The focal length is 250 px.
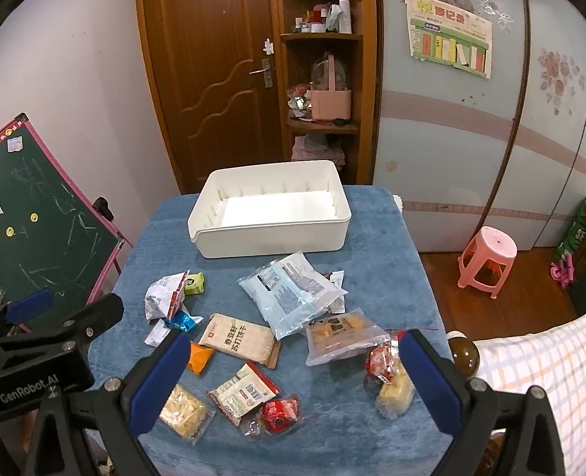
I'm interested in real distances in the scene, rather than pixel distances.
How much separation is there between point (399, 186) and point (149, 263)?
3.392 ft

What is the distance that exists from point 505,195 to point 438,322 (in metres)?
1.230

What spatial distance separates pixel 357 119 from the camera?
905mm

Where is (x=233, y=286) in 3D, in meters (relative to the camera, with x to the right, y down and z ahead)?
(-0.110, 0.087, 0.442)

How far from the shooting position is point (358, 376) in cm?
30.4

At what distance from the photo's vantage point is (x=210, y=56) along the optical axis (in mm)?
1170

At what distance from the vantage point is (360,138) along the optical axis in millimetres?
916

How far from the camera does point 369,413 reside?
26.2 cm

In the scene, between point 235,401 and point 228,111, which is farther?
point 228,111

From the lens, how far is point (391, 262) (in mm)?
456

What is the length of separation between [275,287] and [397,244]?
10.76 inches

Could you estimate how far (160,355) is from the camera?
0.269ft

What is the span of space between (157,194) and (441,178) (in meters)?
1.689

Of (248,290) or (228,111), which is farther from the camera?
(228,111)

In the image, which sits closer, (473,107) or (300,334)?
(300,334)

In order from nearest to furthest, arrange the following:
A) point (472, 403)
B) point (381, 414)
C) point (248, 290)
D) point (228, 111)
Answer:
1. point (472, 403)
2. point (381, 414)
3. point (248, 290)
4. point (228, 111)

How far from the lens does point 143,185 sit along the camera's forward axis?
1.334 meters

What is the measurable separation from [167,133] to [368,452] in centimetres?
191.2

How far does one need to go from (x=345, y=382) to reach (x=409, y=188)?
1006 mm

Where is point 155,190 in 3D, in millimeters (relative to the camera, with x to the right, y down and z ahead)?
(-919, -336, 1484)

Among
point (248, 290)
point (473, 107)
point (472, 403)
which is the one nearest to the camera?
point (472, 403)

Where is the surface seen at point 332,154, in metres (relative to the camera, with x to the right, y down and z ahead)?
(0.209, -0.451, 1.277)

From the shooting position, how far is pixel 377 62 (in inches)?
27.74
